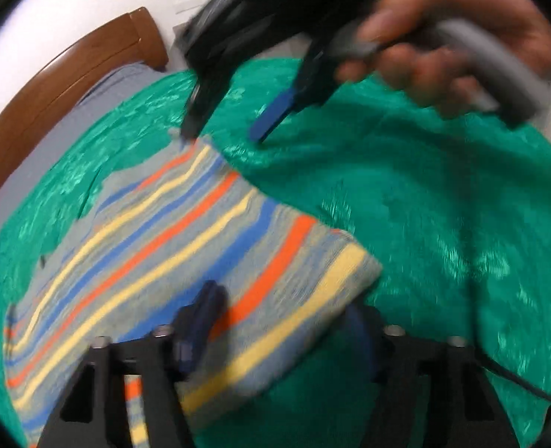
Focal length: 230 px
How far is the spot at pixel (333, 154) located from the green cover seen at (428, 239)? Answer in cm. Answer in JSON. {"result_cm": 10.1}
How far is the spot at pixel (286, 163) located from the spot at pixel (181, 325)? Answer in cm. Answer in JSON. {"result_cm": 14.4}
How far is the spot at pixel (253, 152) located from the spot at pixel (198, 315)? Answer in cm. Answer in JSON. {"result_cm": 15.5}
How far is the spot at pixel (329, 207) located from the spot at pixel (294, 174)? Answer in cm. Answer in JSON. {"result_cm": 4.3}
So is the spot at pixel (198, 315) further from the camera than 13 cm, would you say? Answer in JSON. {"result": false}
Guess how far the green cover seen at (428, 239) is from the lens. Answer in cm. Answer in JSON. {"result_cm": 11.4}
